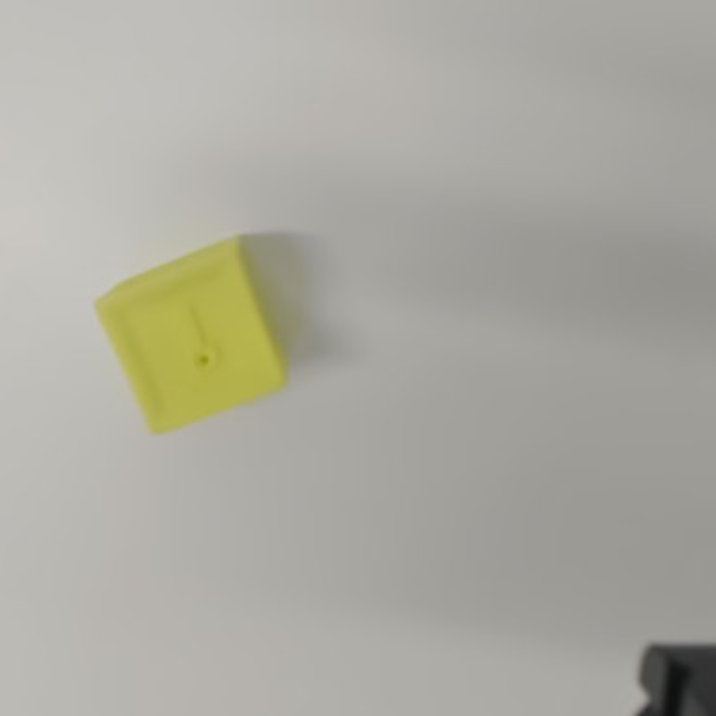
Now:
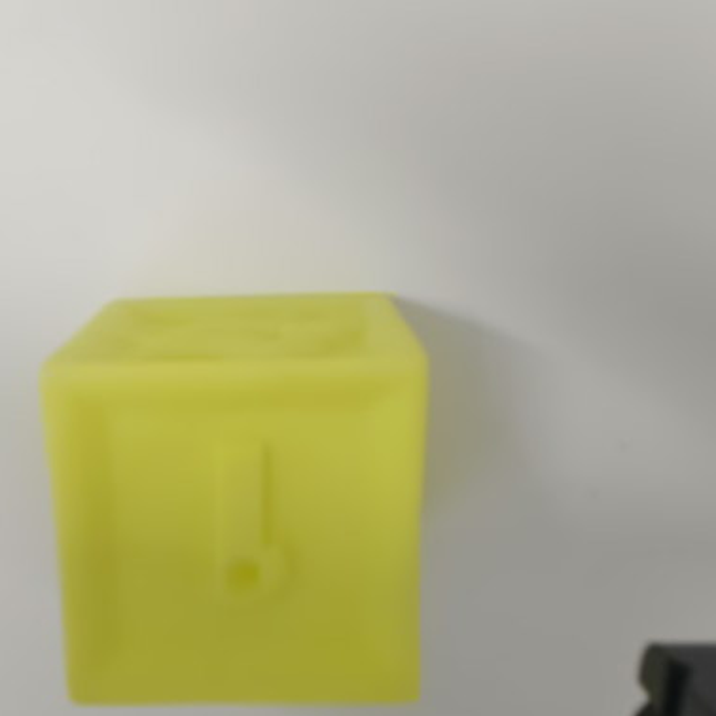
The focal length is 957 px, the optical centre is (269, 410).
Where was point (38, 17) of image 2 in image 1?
[48, 175]
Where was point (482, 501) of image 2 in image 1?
[322, 318]
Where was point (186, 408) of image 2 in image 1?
[155, 301]
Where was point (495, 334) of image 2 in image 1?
[295, 238]
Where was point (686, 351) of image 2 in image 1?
[384, 214]
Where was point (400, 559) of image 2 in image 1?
[258, 332]
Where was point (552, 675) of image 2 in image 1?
[390, 391]
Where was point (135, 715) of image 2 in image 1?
[202, 481]
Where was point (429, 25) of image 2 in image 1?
[212, 116]
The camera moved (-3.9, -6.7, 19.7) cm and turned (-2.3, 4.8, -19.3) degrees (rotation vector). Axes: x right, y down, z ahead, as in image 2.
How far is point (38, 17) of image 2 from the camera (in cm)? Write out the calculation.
Match in image 1: (48, 175)
Lens distortion: small
With the camera's turn undone = (48, 175) rotated by (2.3, -4.8, 19.3) degrees = (61, 54)
Disparity in y = 54 - 17 = 37 px
Pixels from centre = 54 - 410 = -356 px
Depth = (focal length * move down - pixels from centre * move ahead) / disparity = (957 * (-6.7) - (-356) * 19.7) / 37 = (-6411.9 - (-7013.2)) / 37 = 601.3 / 37 = 16.3 cm
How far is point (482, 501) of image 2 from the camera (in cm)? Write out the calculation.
Match in image 1: (322, 318)
Lens distortion: small
With the camera's turn undone = (322, 318) rotated by (2.3, -4.8, 19.3) degrees = (277, 289)
Disparity in y = 289 - 501 = -212 px
Pixels from centre = 289 - 410 = -121 px
Depth = (focal length * move down - pixels from centre * move ahead) / disparity = (957 * (-6.7) - (-121) * 19.7) / (-212) = (-6411.9 - (-2383.7)) / (-212) = -4028.2 / (-212) = 19.0 cm
